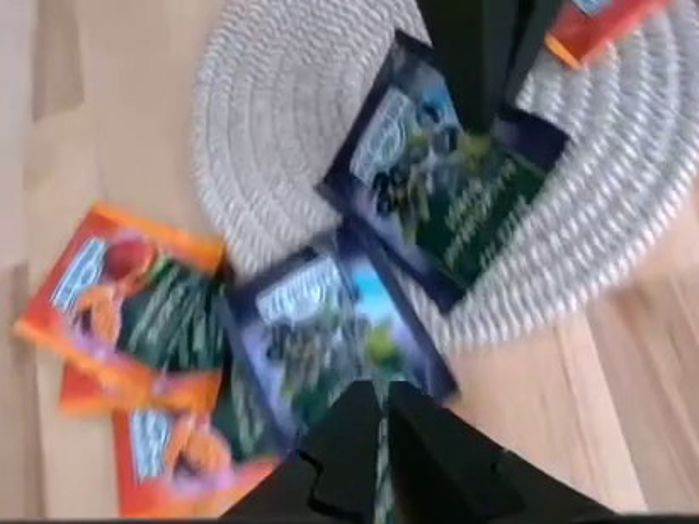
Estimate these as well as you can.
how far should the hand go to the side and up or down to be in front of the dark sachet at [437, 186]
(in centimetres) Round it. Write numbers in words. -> Three centimetres to the right / three centimetres up.
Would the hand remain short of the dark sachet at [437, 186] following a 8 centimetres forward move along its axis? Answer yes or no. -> Yes.
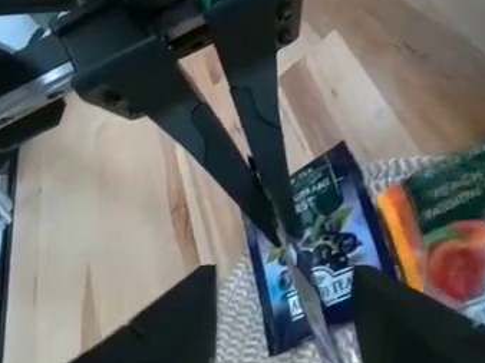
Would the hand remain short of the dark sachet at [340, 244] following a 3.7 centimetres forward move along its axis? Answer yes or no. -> Yes.
